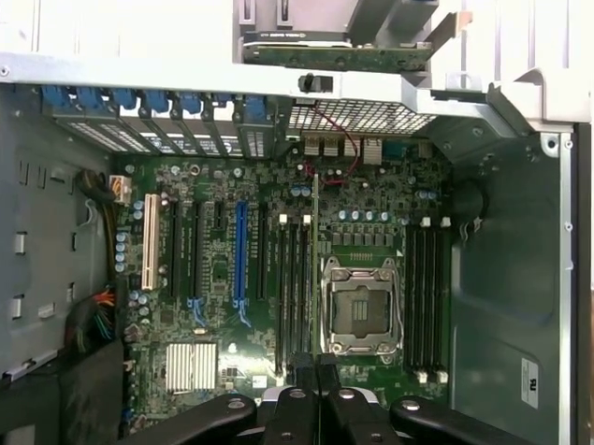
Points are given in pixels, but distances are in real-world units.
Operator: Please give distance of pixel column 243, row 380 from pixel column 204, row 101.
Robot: I'd say 25.3 centimeters.
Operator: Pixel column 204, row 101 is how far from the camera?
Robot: That's 24.3 centimeters.
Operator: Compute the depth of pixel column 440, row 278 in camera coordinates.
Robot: 36.5 centimeters.
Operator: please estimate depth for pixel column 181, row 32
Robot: The camera is 36.9 centimeters from pixel column 181, row 32.
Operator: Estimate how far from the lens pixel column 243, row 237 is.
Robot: Its depth is about 34.5 centimeters.
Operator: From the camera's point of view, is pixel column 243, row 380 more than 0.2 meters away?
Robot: Yes.
